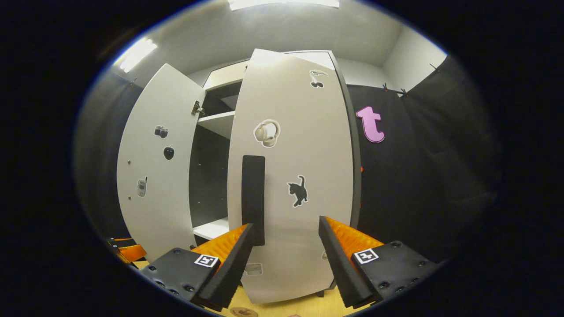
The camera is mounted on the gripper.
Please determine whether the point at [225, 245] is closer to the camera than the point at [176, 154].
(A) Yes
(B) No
A

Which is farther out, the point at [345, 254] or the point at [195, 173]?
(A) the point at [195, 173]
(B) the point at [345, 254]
A

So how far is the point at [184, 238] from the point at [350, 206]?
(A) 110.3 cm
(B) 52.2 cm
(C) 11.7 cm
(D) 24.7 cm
B

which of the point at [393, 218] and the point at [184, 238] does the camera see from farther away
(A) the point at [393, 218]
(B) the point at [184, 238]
A

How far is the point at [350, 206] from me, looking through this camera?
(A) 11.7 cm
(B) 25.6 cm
B

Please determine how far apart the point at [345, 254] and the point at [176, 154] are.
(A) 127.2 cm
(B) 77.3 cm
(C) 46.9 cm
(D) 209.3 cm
C

